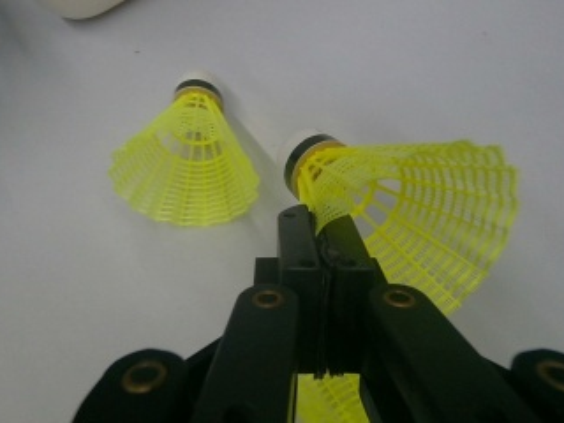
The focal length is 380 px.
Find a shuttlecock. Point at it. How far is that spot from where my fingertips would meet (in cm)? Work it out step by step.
Where the fingertips would meet: pixel (309, 233), depth ≈ 11.2 cm
Shuttlecock: pixel (182, 173), depth ≈ 21.0 cm
Forward = object depth - fingertip depth = 21.0 - 11.2 = 9.8 cm
Right of the fingertips ≈ -6.2 cm
Down from the fingertips ≈ -2.7 cm
Distance = sqrt(forward^2 + right^2 + down^2) = sqrt(9.8^2 + (-6.2)^2 + (-2.7)^2) = 11.9 cm
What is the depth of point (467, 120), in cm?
20.4
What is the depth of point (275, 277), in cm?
8.8
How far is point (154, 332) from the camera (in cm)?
18.4
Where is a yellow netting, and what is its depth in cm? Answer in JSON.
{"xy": [439, 207], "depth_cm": 16.1}
